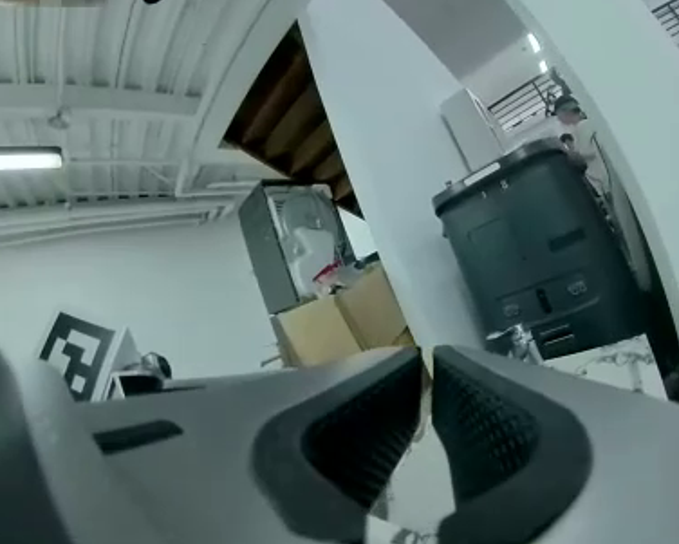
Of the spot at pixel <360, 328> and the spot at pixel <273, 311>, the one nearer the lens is the spot at pixel <360, 328>.
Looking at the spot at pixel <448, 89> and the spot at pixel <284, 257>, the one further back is the spot at pixel <448, 89>.
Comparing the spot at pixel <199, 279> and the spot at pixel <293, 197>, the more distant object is the spot at pixel <199, 279>.
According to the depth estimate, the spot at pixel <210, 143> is 2.25 m from the camera.
